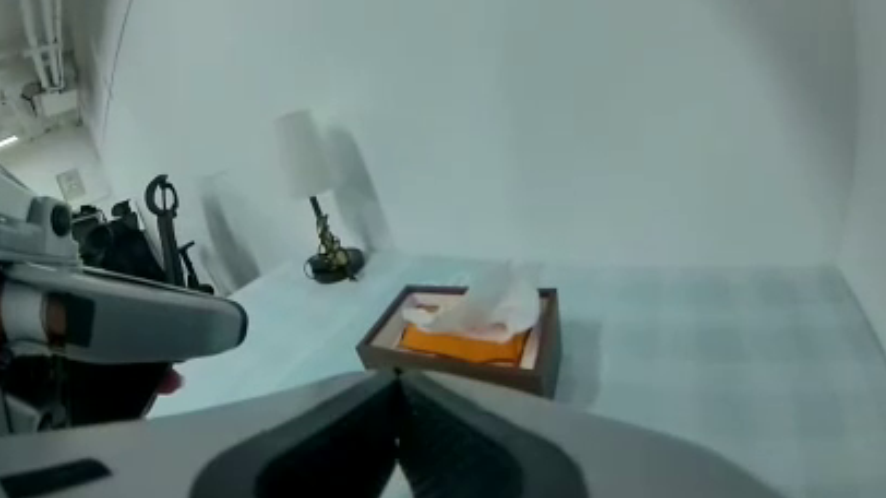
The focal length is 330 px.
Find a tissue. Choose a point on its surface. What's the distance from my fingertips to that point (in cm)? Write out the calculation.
Where the fingertips would meet: at (380, 359), depth ≈ 10.7 cm
Tissue: at (498, 309), depth ≈ 32.0 cm
Forward = object depth - fingertip depth = 32.0 - 10.7 = 21.3 cm
Right of the fingertips ≈ 10.6 cm
Down from the fingertips ≈ 5.4 cm
Distance = √(forward² + right² + down²) = √(21.3² + 10.6² + 5.4²) = 24.4 cm
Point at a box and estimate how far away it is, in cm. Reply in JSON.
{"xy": [378, 350], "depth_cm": 34.5}
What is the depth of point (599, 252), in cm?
49.8
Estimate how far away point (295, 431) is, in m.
0.067
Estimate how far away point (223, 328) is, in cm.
13.4
